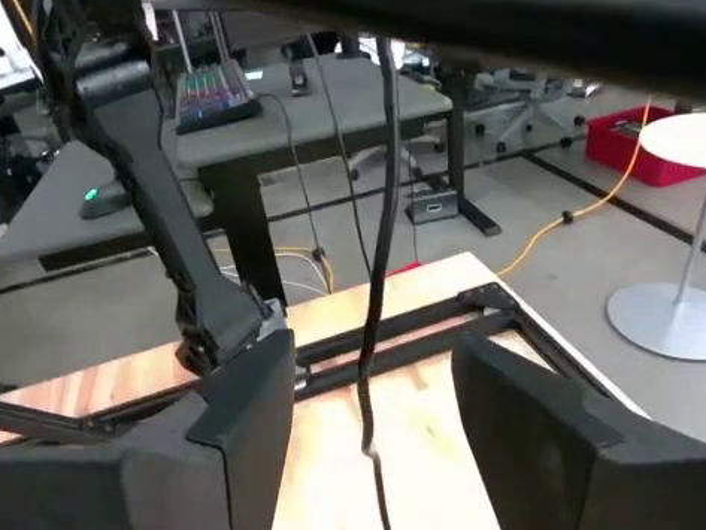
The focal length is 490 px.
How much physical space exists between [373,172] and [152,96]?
2.60m

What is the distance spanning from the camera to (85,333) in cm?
201.5

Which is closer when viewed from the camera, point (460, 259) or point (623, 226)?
point (460, 259)

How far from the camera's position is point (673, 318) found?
1.65 metres

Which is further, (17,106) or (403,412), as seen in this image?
(17,106)

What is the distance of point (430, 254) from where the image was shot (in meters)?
2.19

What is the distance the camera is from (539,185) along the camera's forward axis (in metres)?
2.58

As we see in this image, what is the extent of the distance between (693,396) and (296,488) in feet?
4.58

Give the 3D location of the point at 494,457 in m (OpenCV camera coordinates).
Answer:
(0.024, 0.033, 0.084)

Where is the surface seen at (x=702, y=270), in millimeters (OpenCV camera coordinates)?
(1315, 22, 1868)

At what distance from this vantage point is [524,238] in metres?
2.20

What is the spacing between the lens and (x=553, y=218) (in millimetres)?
2304

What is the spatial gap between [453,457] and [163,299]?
1915 mm

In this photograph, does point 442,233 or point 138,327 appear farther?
point 442,233

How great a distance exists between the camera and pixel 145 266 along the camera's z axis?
2416mm

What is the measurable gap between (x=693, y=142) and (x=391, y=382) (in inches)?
48.06

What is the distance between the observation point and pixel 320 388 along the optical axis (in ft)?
1.93

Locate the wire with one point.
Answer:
(378,266)
